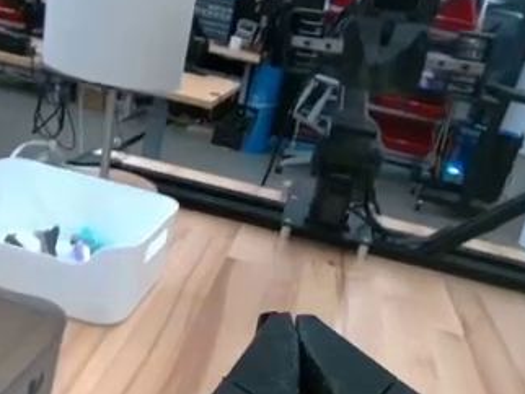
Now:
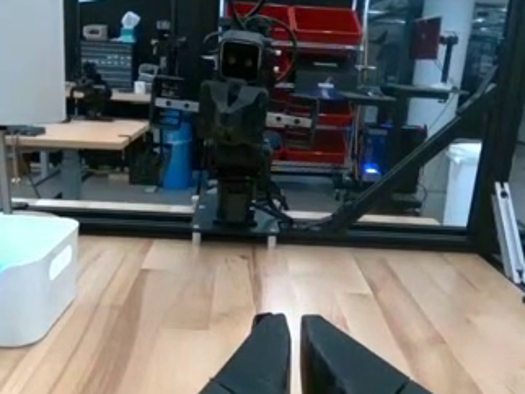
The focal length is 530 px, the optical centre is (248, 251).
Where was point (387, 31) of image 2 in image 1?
[501, 24]
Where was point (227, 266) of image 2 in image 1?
[314, 270]
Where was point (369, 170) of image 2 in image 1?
[452, 169]
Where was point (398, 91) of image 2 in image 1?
[502, 93]
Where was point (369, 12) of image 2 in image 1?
[489, 1]
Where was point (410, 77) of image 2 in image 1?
[515, 78]
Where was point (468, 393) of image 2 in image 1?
out of view
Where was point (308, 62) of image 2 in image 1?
hidden
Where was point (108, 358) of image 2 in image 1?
[189, 358]
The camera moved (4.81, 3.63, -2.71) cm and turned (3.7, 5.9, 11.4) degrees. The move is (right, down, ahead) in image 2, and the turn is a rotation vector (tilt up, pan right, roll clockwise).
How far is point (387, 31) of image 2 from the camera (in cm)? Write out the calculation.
Same point in image 1: (501, 24)
Lens distortion: small
With the camera's turn undone = (501, 24) rotated by (-3.7, -5.9, -11.4) degrees = (389, 34)
Parallax in y = 34 - 31 = 3 px, too small to triangulate
Depth ≈ 429.3 cm
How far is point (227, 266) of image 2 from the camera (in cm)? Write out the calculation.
Same point in image 1: (314, 270)
Lens distortion: small
With the camera's turn undone = (314, 270) rotated by (-3.7, -5.9, -11.4) degrees = (265, 296)
Parallax in x = 265 - 227 = 38 px
Pixels from centre = 265 - 248 = 17 px
Depth = (focal length × move right - pixels from centre × move ahead) / parallax = (530 × 4.81 - 17 × (-2.71)) / 38 = (2549.3 - (-46.07)) / 38 = 2595.37 / 38 = 68.3 cm
